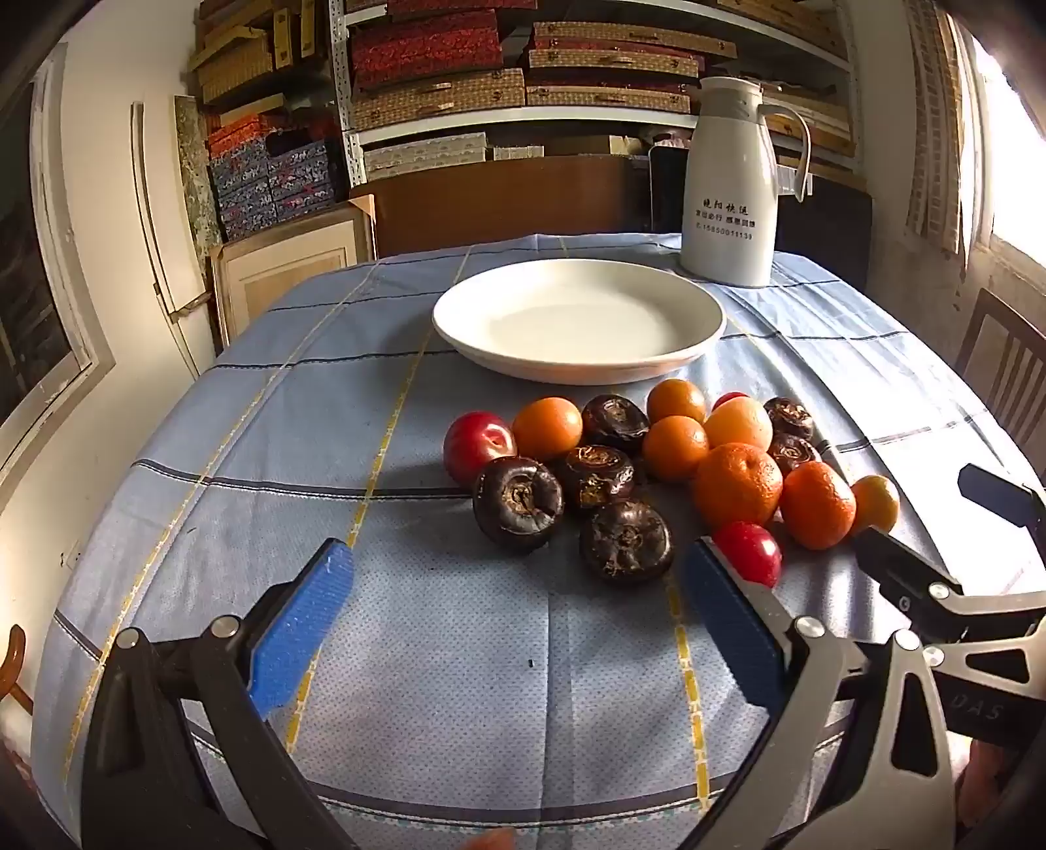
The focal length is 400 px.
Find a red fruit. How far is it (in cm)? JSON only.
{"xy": [477, 438], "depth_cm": 20.5}
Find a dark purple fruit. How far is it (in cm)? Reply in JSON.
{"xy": [517, 500], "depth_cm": 18.2}
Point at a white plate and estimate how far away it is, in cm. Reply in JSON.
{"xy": [586, 323], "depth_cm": 36.3}
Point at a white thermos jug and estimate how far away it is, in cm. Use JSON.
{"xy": [731, 190], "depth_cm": 39.0}
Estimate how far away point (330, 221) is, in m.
1.041
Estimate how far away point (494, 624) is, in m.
0.158
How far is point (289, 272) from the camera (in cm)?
109.8
